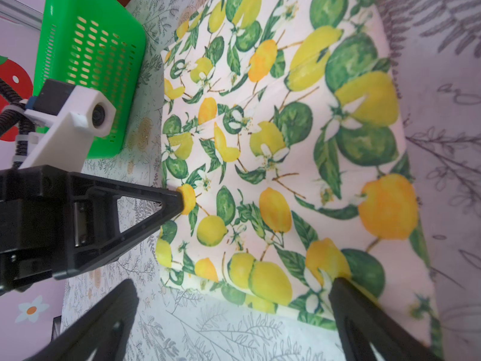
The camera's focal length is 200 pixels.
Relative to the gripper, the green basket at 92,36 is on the left.
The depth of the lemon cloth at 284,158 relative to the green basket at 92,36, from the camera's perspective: closer.
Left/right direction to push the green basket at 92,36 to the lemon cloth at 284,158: right.
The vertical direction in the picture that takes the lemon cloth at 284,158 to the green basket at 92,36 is up.
